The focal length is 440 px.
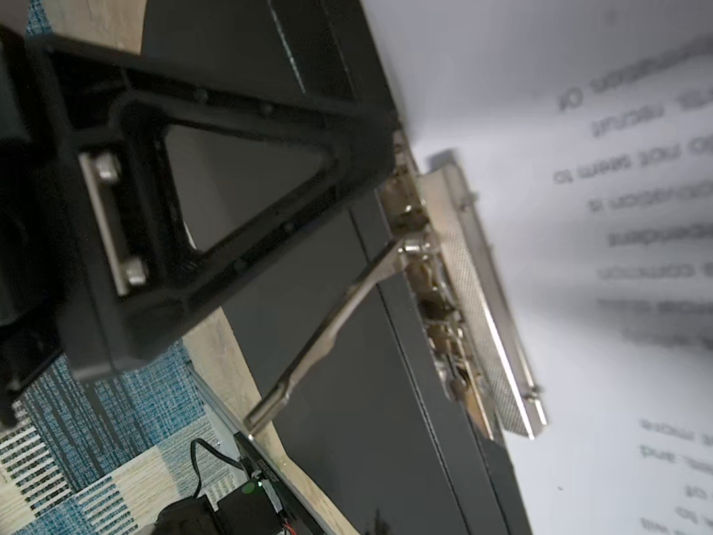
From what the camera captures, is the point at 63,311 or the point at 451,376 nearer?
the point at 63,311

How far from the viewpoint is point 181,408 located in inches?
28.74

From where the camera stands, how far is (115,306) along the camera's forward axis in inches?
3.46

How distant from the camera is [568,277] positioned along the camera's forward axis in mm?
107

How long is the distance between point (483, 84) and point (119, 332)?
0.092 m

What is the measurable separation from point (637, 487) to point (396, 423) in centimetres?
9.8

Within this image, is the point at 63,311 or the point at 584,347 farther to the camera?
the point at 584,347

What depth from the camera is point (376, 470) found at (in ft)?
0.776

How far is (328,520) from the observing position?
0.364 metres

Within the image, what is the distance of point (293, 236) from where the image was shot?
4.44 inches

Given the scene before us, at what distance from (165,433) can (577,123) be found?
0.787 meters

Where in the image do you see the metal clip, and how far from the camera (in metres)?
(488, 303), 0.125 metres

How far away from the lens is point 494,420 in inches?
5.71

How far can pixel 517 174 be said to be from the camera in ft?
0.348

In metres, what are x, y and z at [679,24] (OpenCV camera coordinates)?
(0.045, -0.033, 0.078)

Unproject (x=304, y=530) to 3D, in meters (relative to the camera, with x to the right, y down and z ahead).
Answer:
(-0.053, 0.242, 0.420)

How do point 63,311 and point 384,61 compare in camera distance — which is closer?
point 63,311

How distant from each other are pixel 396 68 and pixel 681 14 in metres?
0.058
